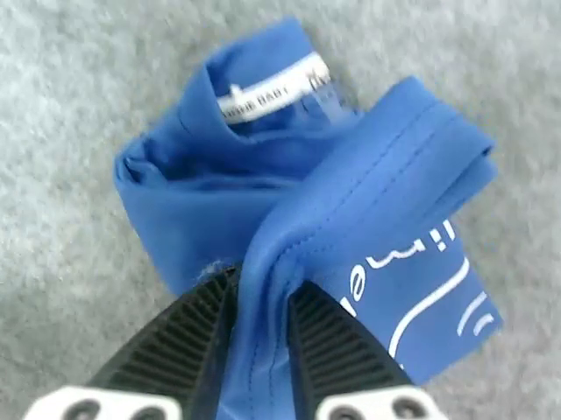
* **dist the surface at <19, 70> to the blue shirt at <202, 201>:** 0.104 m.
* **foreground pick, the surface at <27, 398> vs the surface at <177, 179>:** The surface at <177, 179>.
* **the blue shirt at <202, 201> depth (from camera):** 0.140 m.
